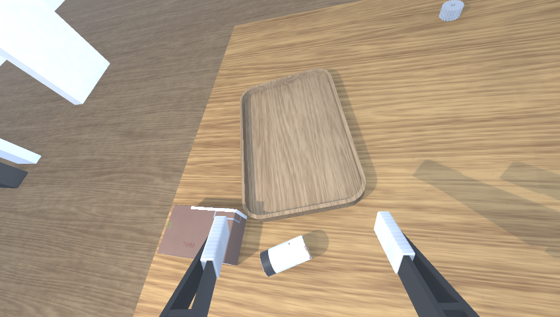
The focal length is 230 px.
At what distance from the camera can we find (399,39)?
1.224 ft

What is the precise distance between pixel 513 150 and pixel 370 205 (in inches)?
6.53

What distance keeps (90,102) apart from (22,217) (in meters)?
1.041

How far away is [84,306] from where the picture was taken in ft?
3.706

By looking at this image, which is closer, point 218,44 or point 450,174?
point 450,174

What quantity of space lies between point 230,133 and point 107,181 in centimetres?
156.5

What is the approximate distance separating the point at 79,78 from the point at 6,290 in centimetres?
166.4

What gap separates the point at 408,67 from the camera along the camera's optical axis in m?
0.342

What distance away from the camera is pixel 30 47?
172.8 cm

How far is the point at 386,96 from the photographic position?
32.7 cm

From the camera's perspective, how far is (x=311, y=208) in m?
0.261

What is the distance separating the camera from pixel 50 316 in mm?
1151

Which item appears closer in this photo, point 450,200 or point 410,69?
point 450,200

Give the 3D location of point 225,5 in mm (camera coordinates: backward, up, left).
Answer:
(-2264, 1520, 542)

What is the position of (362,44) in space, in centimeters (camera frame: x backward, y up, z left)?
(-39.0, 19.5, -14.1)

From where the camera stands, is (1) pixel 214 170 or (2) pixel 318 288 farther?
(1) pixel 214 170

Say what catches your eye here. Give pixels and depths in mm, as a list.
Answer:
- battery (284, 255): 235 mm
- box (197, 228): 265 mm
- tray (296, 148): 320 mm
- gear (451, 10): 351 mm

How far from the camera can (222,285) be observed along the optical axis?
0.858 ft
